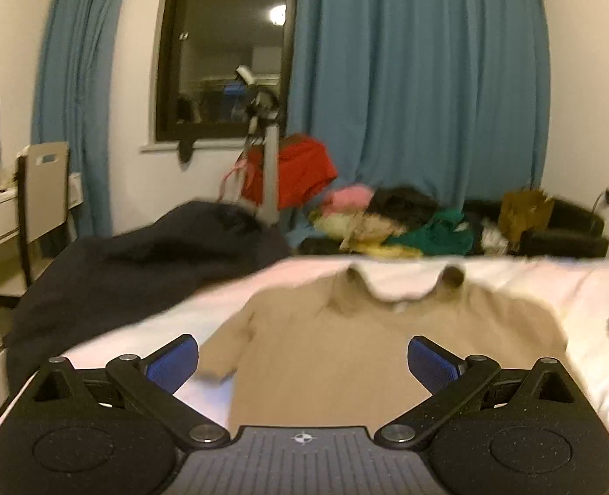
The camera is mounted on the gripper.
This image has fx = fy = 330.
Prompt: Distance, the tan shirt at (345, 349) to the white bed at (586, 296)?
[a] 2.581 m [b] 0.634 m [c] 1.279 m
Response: b

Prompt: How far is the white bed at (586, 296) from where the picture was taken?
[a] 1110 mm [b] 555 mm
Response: b

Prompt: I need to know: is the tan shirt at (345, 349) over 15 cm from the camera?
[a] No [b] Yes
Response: b

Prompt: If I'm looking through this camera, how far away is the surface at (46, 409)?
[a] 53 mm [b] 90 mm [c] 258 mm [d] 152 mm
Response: a

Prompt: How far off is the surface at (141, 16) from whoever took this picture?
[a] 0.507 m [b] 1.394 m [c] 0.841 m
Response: b

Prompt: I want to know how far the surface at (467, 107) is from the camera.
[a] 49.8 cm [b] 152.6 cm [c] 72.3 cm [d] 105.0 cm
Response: b

